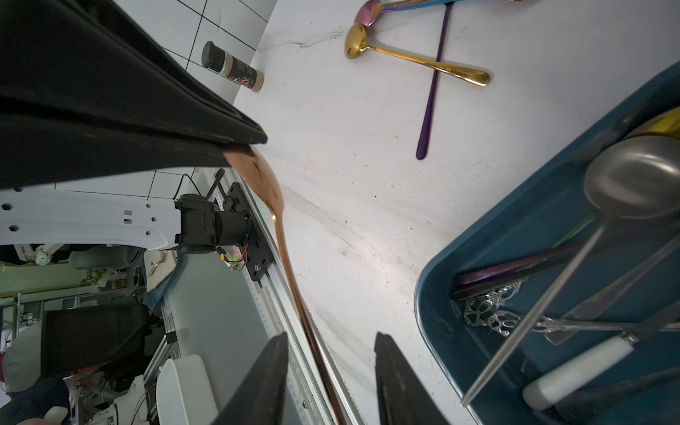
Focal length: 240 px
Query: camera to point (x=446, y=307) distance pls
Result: 0.228 m
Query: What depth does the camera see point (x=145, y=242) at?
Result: 0.337 m
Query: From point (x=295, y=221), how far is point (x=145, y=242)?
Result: 0.214 m
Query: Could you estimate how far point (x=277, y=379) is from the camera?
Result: 0.069 m
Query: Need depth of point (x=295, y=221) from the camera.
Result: 0.400 m
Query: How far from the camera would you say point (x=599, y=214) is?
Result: 0.173 m
